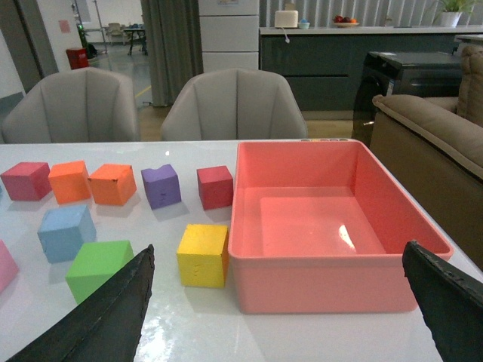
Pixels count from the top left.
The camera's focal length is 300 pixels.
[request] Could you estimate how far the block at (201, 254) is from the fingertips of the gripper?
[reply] It measures 29.4 cm.
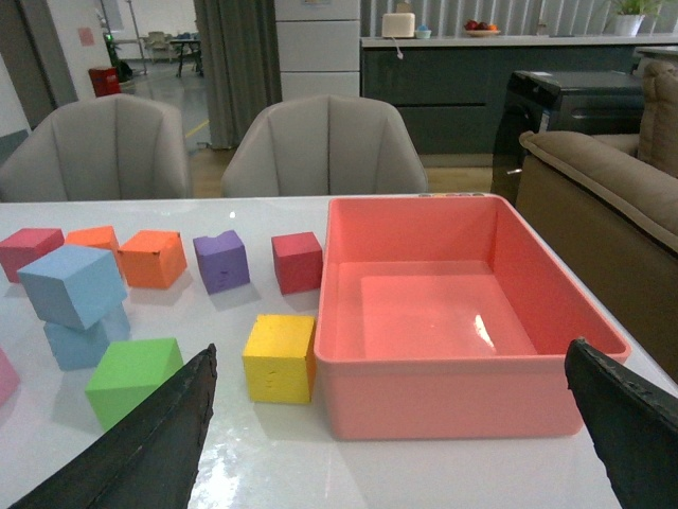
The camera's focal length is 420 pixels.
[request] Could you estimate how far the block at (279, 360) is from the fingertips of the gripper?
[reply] It measures 29.5 cm.
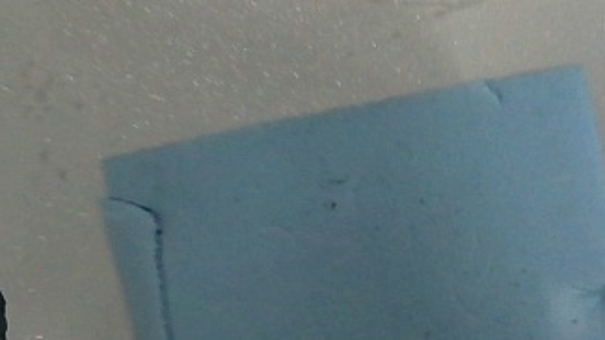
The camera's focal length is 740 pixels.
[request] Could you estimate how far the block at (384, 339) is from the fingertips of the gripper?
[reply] It measures 1.9 cm.
